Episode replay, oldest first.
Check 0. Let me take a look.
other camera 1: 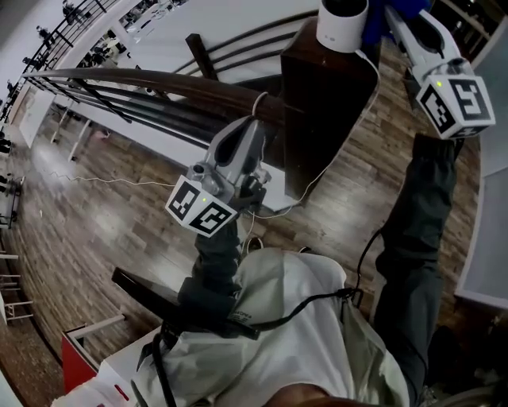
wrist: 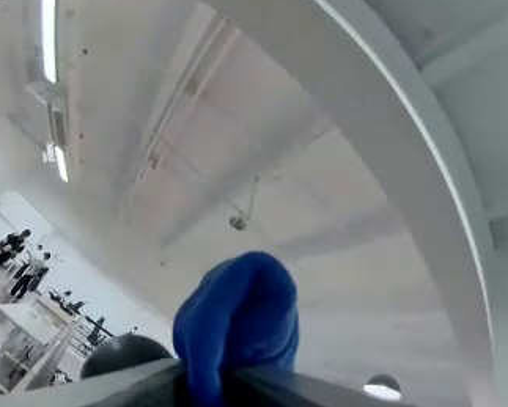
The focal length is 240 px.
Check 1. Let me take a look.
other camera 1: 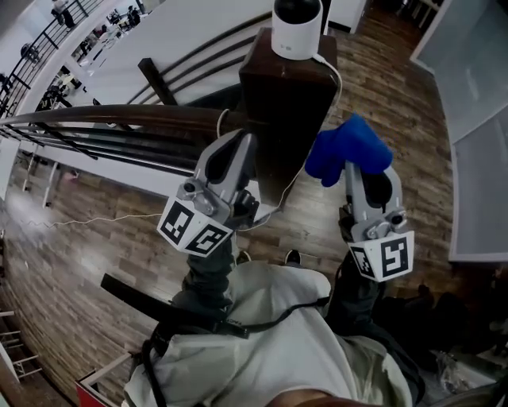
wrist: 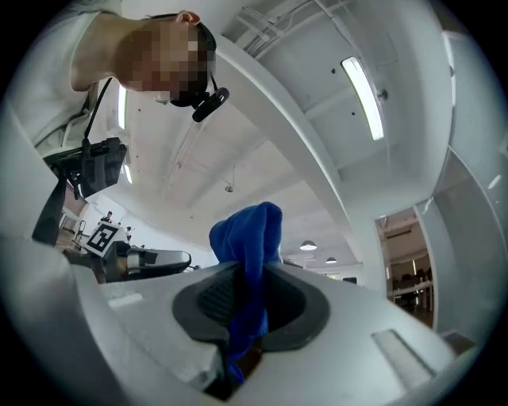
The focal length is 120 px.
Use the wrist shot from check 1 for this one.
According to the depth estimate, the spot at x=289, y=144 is 0.9 metres from the camera.
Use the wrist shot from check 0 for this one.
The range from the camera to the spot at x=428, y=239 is 0.8 metres.
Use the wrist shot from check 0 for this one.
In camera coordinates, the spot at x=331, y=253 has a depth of 3.3 metres.
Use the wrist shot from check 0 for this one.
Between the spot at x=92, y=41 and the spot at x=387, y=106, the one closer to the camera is the spot at x=387, y=106.
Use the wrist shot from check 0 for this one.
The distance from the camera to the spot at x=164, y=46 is 2.2 metres.
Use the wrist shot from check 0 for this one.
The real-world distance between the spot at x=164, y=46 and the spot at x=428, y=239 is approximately 2.8 metres.
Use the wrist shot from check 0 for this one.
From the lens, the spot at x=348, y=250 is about 3.1 metres away.
